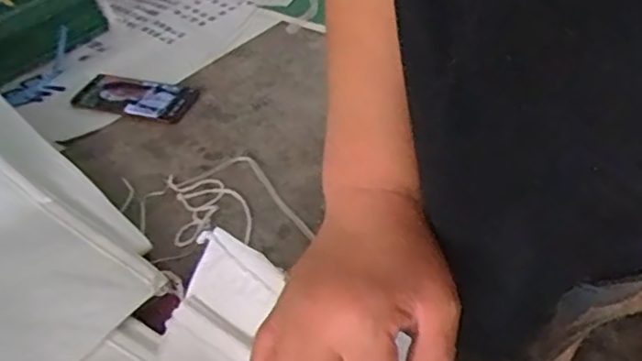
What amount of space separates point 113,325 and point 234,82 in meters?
0.394

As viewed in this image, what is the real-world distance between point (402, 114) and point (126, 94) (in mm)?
543

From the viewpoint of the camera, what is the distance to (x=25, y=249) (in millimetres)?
603

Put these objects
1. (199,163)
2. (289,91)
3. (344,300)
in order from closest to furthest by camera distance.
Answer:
(344,300) → (199,163) → (289,91)

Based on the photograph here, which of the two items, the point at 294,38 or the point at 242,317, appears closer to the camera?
the point at 242,317

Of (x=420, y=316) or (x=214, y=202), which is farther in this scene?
(x=214, y=202)

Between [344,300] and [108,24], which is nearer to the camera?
[344,300]

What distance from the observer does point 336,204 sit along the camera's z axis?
345 millimetres

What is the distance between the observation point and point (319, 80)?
2.716ft

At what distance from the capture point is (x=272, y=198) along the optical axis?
2.180ft

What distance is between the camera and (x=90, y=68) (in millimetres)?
838

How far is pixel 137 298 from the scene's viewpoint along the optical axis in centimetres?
54.6

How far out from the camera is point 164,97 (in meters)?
0.783

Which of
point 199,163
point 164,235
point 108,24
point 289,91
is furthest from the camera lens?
point 108,24

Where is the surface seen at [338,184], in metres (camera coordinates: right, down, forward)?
(0.010, 0.002, 0.349)

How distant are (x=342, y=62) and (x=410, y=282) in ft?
0.465

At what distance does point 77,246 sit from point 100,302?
0.265ft

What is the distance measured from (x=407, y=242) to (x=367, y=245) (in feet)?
0.067

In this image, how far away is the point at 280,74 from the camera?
83.8 cm

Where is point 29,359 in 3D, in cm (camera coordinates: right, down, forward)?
(-24.2, 14.9, 51.3)

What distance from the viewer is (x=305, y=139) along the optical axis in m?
0.734

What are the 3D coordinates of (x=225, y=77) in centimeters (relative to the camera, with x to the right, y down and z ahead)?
(-12.9, -13.9, 83.0)

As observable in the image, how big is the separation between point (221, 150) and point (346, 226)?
1.378ft
